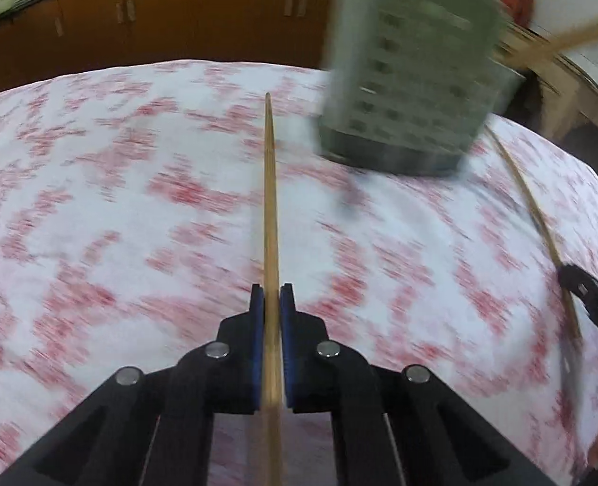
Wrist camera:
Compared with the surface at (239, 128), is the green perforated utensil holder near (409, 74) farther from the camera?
No.
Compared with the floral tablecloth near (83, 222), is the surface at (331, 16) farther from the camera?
Yes.
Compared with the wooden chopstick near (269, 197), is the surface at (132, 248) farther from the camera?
No.
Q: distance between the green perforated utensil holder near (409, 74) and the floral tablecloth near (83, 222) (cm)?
Looks like 21 cm.
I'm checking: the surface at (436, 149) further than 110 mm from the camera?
Yes.
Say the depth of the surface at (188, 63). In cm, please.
26 cm or so.
